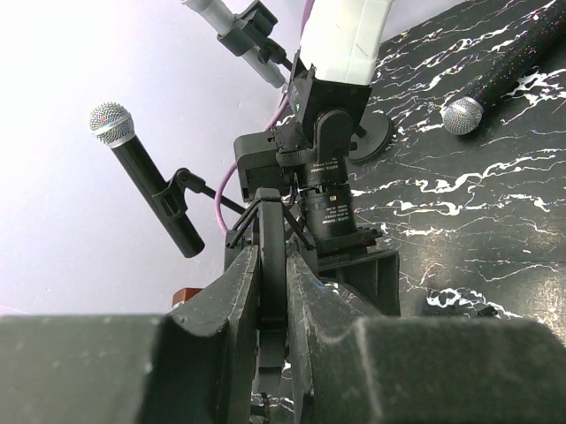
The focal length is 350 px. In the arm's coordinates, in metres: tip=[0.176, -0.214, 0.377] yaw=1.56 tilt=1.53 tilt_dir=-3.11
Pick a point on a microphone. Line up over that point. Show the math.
Microphone: at (110, 123)
Going straight down, the gripper lands at: (516, 381)
Gap right in the image ≈ -0.227 m
Gap up in the image ≈ 0.251 m
Image right, in the arm's axes = (cos(yaw), sin(yaw)) = (cos(1.56), sin(1.56)) = (0.011, 1.000)
Image up, in the arm's axes = (-sin(yaw), cos(yaw)) = (-1.000, 0.011)
Move = gap right × image right + gap up × image up = -0.227 × (0.011, 1.000) + 0.251 × (-1.000, 0.011) = (-0.253, -0.224) m
Goal = tip + move = (0.176, -0.214) + (-0.253, -0.224) = (-0.077, -0.438) m
Length of the move = √((-0.253)² + (-0.224)²) = 0.338 m
Already lined up (within 0.02 m)? 0.338 ≥ 0.02, so no
